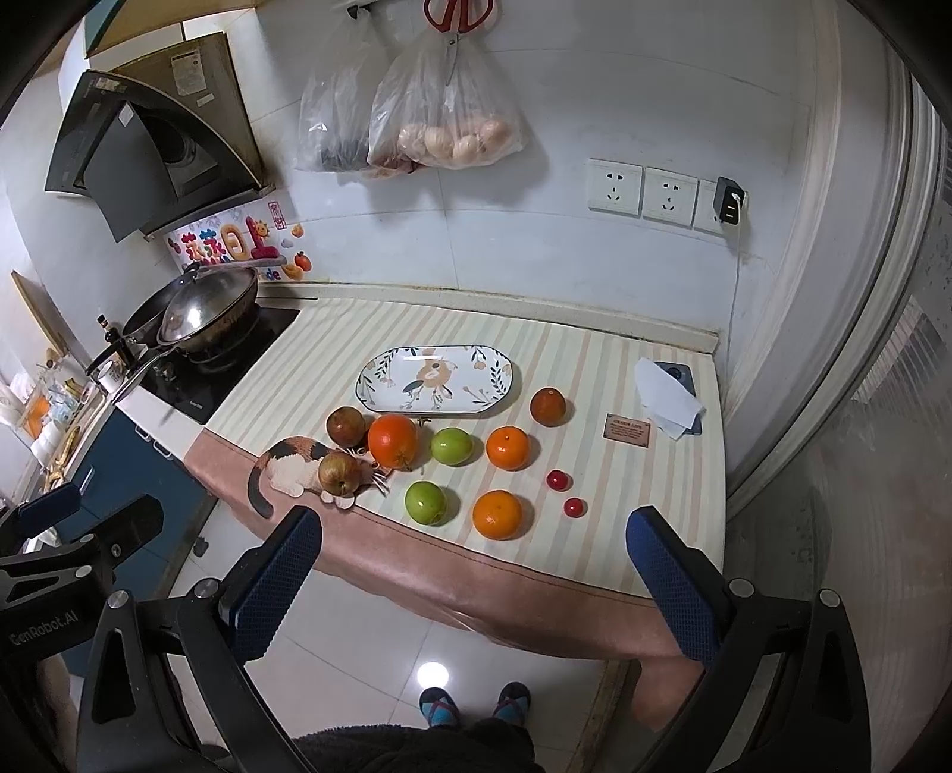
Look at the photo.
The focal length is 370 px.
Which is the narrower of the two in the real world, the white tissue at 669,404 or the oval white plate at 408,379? white tissue
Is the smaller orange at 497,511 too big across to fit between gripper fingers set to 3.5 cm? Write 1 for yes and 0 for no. 1
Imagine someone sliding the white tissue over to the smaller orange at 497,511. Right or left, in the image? left
